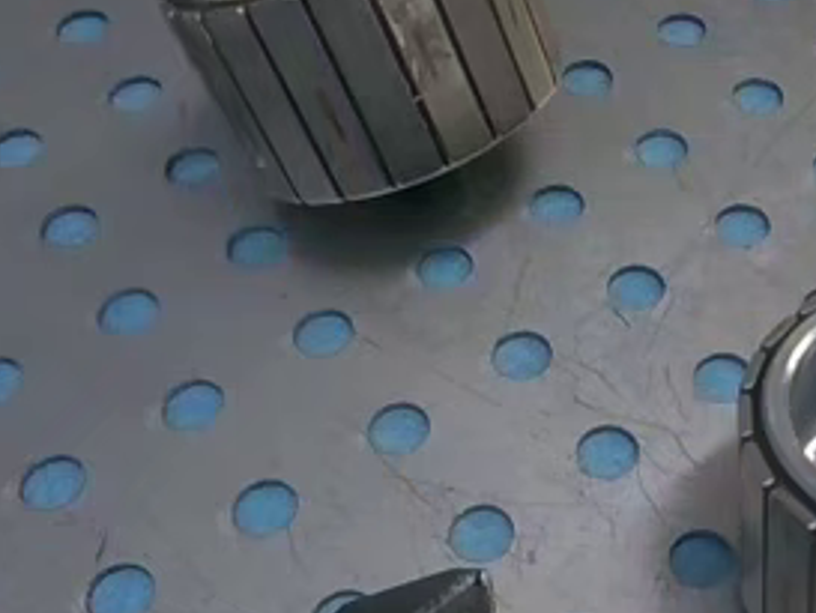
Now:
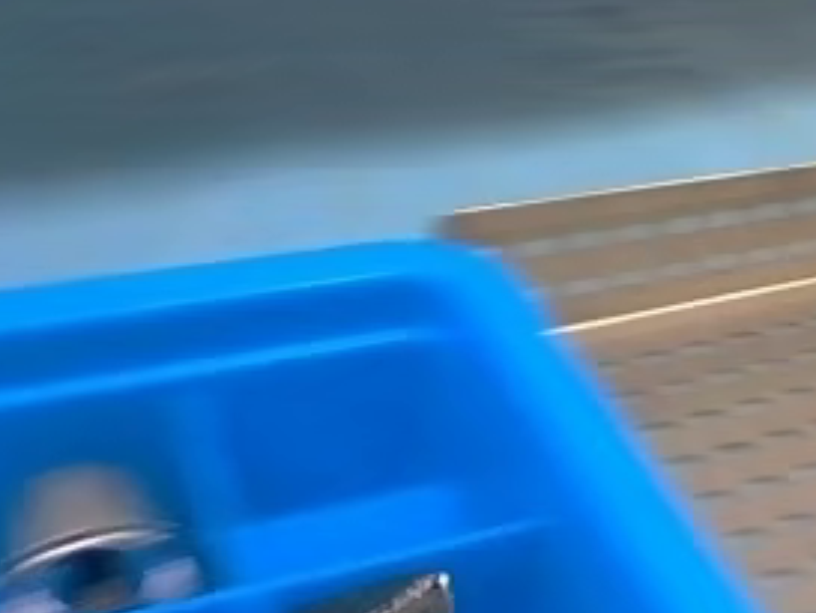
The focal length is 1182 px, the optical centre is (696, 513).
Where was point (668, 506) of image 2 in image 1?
out of view
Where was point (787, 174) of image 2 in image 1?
out of view
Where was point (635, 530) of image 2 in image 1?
out of view
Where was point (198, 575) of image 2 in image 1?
out of view
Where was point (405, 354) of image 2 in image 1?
out of view
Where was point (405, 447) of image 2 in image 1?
out of view
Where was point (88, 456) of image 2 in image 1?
out of view
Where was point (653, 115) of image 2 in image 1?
out of view
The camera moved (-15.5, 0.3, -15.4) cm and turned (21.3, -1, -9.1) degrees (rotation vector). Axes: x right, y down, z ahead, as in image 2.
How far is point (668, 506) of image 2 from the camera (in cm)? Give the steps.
In image 1: out of view, so can't triangulate
Depth ~ 18.7 cm
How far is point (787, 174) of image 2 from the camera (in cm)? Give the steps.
In image 1: out of view, so can't triangulate
Depth ~ 35.2 cm
